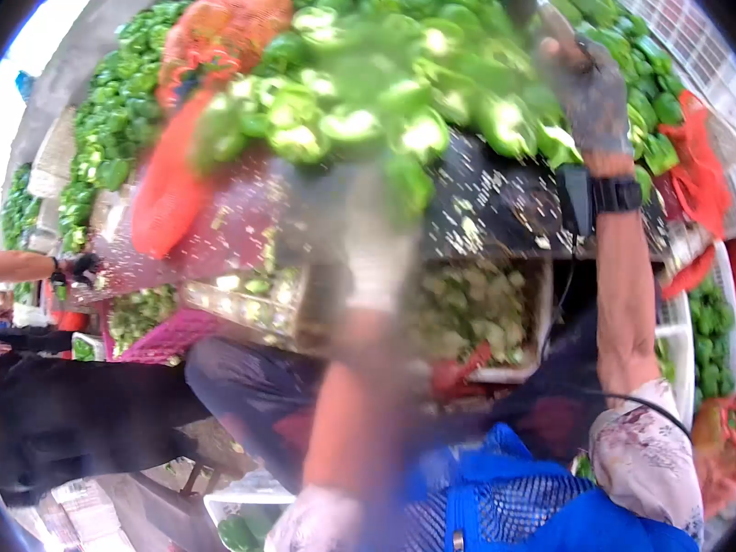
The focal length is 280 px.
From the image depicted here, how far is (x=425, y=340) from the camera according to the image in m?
0.504

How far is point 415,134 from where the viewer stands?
357 millimetres

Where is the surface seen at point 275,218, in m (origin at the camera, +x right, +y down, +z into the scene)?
(-0.148, -0.092, 0.432)

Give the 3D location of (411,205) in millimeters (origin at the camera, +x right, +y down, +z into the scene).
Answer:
(51, -83, 327)

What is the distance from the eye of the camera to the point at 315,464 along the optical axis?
0.245 meters

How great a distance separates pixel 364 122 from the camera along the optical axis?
38.3cm

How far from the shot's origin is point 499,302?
19.86 inches

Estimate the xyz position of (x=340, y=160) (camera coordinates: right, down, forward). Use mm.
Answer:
(-45, -188, 432)

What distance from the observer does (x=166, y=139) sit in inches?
16.97

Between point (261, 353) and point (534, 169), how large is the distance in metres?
0.507

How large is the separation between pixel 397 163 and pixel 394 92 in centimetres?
14.5

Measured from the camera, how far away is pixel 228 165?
464 mm

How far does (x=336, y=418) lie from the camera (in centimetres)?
27.4

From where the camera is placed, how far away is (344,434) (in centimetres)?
26.0
